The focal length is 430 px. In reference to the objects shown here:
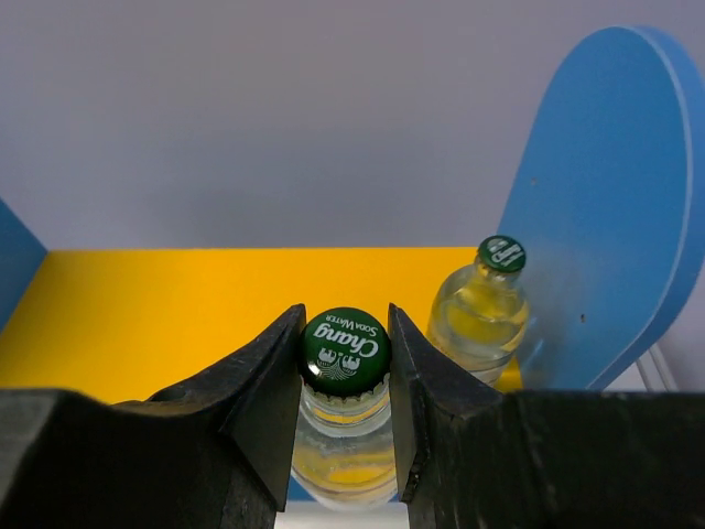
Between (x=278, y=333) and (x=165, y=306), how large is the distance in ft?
1.172

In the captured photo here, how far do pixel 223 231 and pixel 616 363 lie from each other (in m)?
0.550

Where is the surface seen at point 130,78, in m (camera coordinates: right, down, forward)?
(-0.248, -0.197, 0.459)

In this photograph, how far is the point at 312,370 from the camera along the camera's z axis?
0.088 m

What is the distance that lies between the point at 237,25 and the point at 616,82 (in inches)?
13.62

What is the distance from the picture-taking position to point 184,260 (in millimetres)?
463

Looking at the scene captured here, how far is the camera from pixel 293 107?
48.4 centimetres

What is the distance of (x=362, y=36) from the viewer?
42.3cm

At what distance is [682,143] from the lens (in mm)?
177

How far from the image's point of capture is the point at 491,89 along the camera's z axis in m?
0.465

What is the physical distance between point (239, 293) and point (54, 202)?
14.72 inches

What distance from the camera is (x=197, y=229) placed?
64.7cm

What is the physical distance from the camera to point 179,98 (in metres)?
0.477

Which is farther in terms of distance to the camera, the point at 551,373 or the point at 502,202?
the point at 502,202

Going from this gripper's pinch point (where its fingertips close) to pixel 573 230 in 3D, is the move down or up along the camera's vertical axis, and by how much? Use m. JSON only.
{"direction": "up", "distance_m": 0.039}

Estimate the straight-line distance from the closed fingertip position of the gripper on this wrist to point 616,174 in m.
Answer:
0.172

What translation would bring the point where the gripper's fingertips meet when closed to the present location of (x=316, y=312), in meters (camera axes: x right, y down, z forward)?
(-0.038, 0.030, 0.271)

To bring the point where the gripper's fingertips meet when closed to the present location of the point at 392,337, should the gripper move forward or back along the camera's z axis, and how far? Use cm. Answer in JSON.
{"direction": "back", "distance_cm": 2.7}

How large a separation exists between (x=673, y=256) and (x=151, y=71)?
488 mm

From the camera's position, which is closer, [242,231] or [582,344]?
[582,344]

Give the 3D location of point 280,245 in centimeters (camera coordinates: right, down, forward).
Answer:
(-12.5, -2.6, 66.8)

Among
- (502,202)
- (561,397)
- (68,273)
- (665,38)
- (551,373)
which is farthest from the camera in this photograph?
(502,202)

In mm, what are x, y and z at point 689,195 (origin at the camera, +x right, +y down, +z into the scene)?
(134, -27, 175)

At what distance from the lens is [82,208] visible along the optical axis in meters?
0.615

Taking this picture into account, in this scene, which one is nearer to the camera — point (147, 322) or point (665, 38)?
point (665, 38)

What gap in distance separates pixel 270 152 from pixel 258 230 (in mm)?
148

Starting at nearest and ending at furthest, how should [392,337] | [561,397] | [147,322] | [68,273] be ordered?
[561,397]
[392,337]
[147,322]
[68,273]
